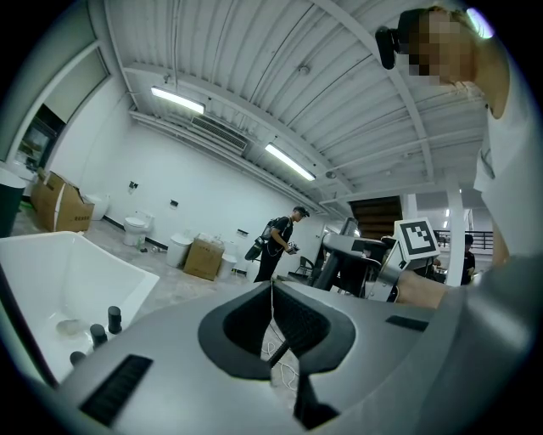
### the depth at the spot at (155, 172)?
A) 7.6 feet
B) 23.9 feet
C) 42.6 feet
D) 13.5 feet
A)

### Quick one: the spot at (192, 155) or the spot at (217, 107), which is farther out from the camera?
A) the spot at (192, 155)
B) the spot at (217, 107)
A)

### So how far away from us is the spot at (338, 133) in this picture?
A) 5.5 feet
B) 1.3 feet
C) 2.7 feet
A)

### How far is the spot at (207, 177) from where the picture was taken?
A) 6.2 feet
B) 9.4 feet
B)

